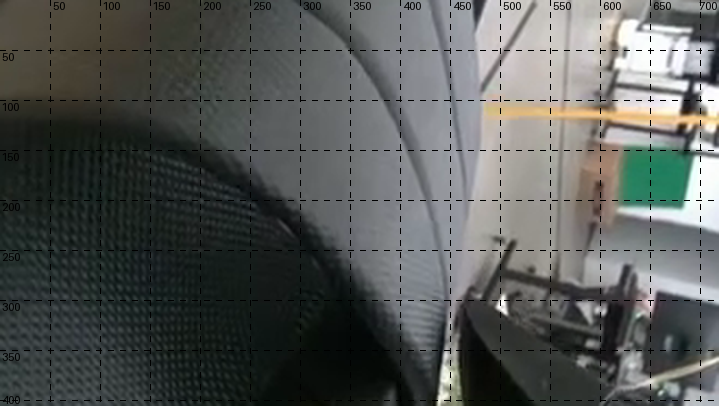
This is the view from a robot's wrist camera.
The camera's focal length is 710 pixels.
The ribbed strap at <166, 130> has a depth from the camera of seventy-three millimetres.
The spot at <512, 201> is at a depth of four thousand seven hundred twenty-nine millimetres.
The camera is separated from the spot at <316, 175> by eighty-two millimetres.
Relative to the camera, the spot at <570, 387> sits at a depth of seventy-four millimetres.
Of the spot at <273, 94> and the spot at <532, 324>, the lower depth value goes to the spot at <273, 94>.
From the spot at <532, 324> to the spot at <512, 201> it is eight hundred thirty-five millimetres.
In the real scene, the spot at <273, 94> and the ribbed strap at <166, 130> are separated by fourteen millimetres, point to point.
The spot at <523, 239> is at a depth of five thousand one hundred thirteen millimetres.
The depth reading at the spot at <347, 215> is eighty-four millimetres.
